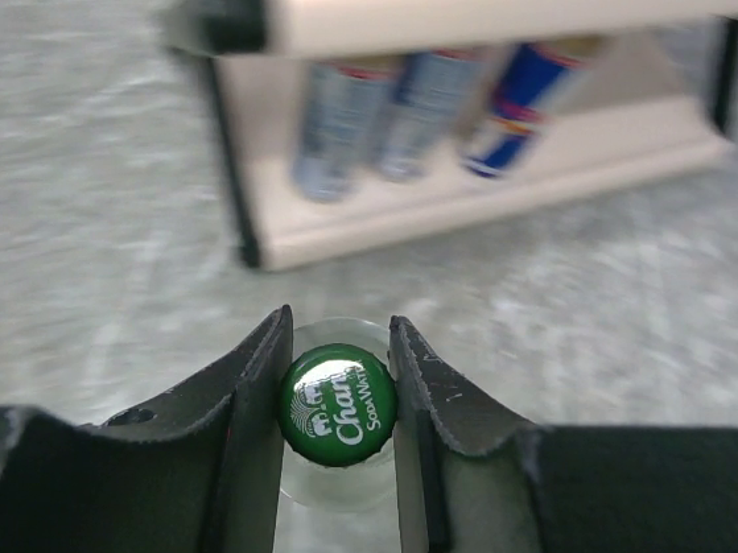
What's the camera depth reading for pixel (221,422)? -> ~76mm
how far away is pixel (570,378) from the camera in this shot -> ~399mm
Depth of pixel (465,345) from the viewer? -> ~390mm
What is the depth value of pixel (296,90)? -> ~418mm
